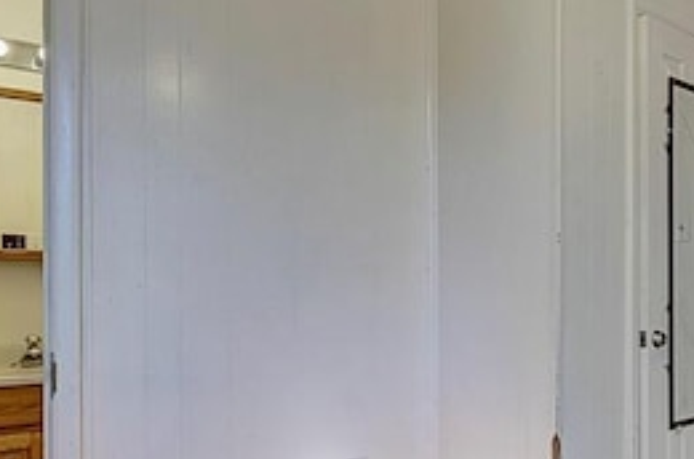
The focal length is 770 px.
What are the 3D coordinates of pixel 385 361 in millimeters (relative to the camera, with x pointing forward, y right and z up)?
(2814, 150, -496)

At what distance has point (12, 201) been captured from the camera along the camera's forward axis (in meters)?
3.35

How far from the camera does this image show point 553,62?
100 inches

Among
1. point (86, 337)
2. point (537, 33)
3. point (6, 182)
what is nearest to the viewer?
point (86, 337)

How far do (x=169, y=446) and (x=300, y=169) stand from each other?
1.00 m

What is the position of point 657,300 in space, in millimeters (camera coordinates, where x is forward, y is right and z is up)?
(2717, 1135, -261)

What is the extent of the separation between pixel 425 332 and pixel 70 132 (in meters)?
1.41

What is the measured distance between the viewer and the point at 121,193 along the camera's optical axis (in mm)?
2323

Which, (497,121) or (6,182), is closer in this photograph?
(497,121)

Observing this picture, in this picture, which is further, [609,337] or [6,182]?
[6,182]

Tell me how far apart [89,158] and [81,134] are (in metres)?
0.07

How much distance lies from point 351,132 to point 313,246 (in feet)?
1.45

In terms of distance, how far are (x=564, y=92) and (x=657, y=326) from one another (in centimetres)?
91

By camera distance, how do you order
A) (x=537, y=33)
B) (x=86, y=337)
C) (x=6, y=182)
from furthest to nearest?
1. (x=6, y=182)
2. (x=537, y=33)
3. (x=86, y=337)

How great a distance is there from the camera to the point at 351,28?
9.43 ft

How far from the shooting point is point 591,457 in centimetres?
246

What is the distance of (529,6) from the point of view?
105 inches

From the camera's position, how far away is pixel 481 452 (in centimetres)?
269

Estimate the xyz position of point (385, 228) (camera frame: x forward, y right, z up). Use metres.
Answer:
(2.88, 0.15, -0.01)

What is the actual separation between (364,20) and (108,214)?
3.92 feet

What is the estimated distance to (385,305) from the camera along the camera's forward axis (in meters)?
2.84

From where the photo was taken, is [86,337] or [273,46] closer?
[86,337]

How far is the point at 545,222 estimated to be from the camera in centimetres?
251
